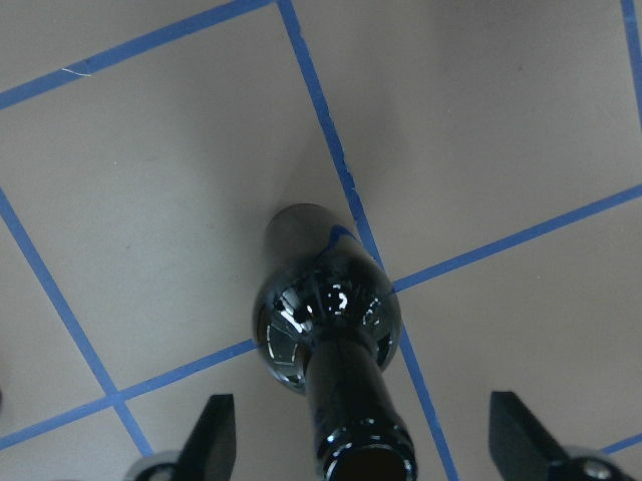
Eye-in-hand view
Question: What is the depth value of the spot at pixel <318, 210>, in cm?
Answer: about 33.9 cm

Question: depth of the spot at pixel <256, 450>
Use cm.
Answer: about 41.2 cm

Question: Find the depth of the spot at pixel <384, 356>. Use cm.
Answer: about 21.3 cm

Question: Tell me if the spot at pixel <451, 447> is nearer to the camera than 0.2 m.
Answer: no

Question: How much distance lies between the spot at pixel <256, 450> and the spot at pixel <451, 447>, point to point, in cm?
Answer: about 18.1 cm

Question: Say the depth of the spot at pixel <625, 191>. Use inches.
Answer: about 15.1 in

